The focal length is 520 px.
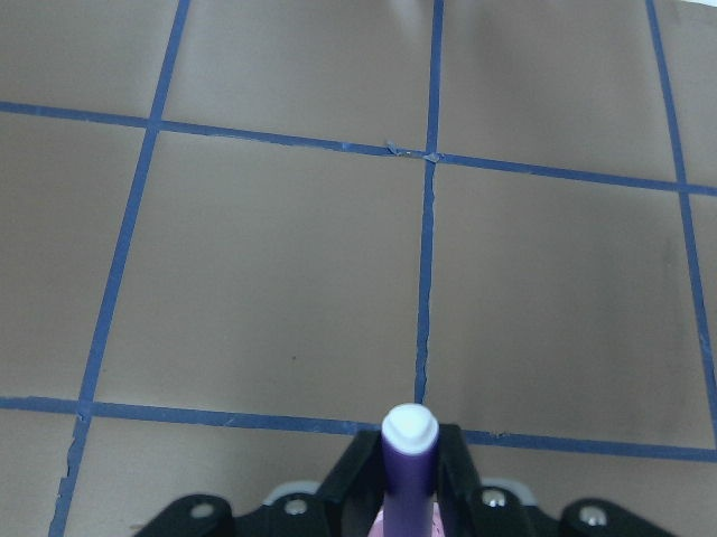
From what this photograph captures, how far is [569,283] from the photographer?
443mm

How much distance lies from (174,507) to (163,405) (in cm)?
29.7

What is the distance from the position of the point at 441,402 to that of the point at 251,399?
0.472ft

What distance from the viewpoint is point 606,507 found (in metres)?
0.105

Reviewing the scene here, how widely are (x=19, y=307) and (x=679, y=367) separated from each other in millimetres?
524

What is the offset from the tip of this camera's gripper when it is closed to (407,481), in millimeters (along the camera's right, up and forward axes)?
(0, 0, -20)

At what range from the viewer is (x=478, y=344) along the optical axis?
0.417 metres

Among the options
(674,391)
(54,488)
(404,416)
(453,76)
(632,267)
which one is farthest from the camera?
(453,76)

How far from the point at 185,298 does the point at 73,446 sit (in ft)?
0.419

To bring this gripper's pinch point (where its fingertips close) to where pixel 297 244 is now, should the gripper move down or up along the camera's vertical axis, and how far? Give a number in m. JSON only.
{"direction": "up", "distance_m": 0.079}

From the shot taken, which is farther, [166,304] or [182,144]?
[182,144]

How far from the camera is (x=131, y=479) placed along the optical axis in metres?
0.359

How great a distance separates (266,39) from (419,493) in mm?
460

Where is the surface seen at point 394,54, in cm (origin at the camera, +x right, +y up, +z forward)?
(3.2, 21.0, 50.2)

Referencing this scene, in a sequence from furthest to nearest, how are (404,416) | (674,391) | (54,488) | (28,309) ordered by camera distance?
(674,391), (28,309), (54,488), (404,416)

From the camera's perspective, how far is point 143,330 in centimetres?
39.3

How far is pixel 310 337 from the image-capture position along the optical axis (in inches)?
15.94

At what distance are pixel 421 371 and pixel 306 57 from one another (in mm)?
309

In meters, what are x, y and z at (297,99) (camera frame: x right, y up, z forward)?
(-0.058, 0.157, 0.474)

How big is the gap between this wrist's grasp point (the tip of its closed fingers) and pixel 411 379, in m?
0.245

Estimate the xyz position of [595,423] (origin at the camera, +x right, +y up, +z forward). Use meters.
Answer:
(0.183, -0.120, 0.406)

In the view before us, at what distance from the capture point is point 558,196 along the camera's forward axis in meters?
0.471

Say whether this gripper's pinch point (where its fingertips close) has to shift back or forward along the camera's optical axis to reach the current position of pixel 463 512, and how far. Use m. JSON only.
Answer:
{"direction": "back", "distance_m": 0.045}

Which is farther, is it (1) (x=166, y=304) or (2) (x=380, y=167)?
(2) (x=380, y=167)

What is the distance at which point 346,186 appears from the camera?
1.480 ft

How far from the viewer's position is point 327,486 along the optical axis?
0.120 meters

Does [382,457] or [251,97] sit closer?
[382,457]
